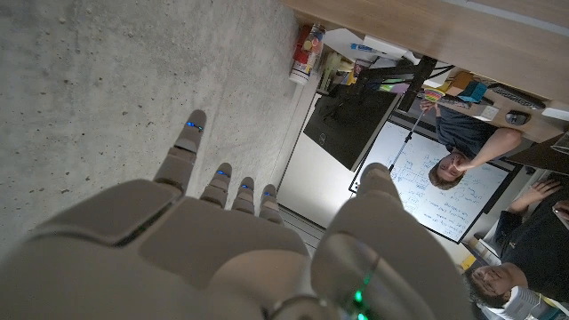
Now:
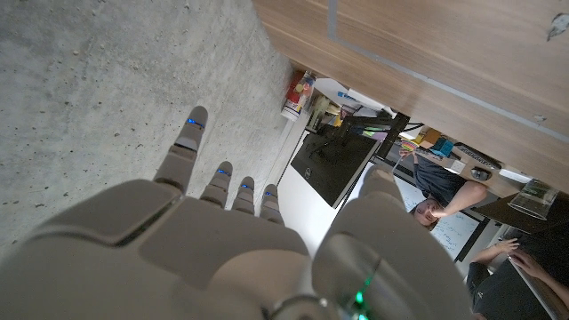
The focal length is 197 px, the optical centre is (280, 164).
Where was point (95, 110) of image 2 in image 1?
[97, 87]
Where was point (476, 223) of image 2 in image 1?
[505, 173]
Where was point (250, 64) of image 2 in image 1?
[252, 21]
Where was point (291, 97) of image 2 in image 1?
[299, 57]
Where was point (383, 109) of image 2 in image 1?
[404, 57]
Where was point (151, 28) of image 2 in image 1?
out of view
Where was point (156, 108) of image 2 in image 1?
[159, 81]
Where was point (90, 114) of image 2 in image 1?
[92, 92]
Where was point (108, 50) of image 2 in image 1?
[96, 15]
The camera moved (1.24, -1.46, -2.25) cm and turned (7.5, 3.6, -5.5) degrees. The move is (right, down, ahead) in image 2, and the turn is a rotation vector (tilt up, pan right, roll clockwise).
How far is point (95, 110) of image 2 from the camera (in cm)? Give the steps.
In image 1: (97, 87)
Lens distortion: small, but non-square pixels can throw off triangulation
Depth by eye ≈ 30.7 cm
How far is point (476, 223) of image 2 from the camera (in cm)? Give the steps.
In image 1: (505, 173)
Lens distortion: small
Without the rotation = (505, 173) rotated by (-7.5, -3.6, 5.5) degrees = (480, 218)
Shift in y = 218 - 223 = -5 px, too small to triangulate
Depth by eye ≈ 190.7 cm
